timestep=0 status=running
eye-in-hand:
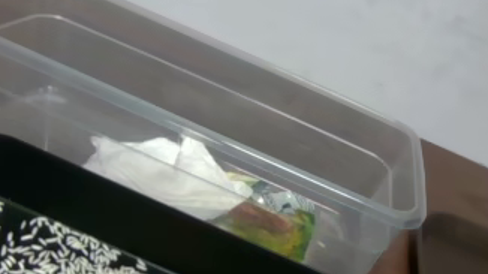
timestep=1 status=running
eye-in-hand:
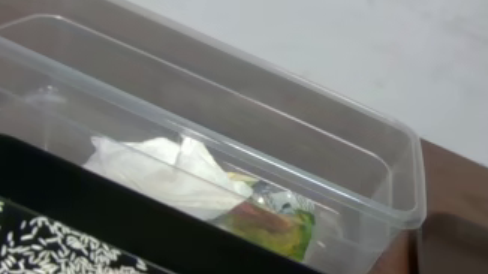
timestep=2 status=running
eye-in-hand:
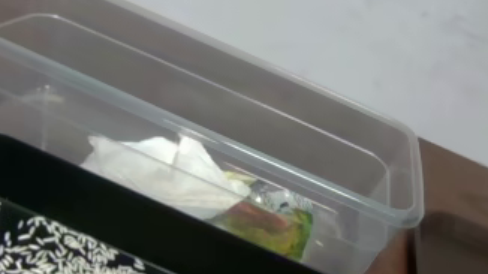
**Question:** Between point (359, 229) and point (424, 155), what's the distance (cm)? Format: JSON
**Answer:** {"result_cm": 31.7}

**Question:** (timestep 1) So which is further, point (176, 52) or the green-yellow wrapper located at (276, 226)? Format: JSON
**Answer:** {"result": "point (176, 52)"}

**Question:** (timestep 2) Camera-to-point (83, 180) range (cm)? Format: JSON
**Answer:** {"result_cm": 30.5}

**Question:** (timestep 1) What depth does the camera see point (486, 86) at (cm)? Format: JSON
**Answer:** {"result_cm": 55.5}

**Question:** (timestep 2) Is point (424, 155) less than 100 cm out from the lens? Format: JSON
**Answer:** {"result": true}

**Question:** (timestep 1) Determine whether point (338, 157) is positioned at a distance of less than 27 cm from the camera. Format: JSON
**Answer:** {"result": false}

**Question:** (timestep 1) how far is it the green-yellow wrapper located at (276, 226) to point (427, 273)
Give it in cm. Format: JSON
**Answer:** {"result_cm": 15.3}

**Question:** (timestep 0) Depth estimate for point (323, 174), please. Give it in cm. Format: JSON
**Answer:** {"result_cm": 39.9}

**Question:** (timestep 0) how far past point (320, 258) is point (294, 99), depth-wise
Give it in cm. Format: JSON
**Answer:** {"result_cm": 7.4}

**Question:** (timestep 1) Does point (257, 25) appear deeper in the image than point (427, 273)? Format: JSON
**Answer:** {"result": true}

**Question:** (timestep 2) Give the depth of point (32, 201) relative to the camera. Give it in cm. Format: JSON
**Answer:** {"result_cm": 31.6}

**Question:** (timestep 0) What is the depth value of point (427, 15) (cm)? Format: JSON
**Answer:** {"result_cm": 54.1}

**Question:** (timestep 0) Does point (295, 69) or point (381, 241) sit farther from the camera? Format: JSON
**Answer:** {"result": "point (295, 69)"}

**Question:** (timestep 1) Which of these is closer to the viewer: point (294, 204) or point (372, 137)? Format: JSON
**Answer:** {"result": "point (294, 204)"}

